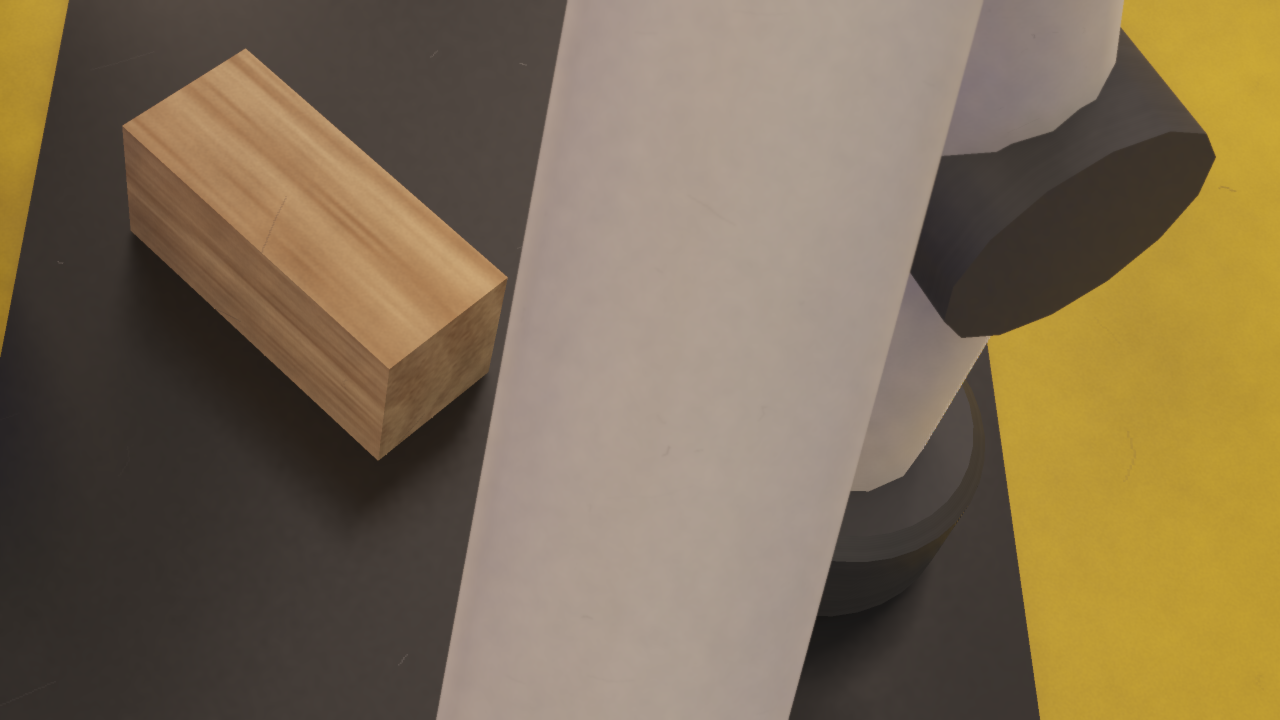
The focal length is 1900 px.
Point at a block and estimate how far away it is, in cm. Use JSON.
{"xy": [312, 251], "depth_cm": 40.9}
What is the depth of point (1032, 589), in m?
0.44
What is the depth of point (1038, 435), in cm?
46.6
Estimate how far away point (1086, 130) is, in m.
0.30
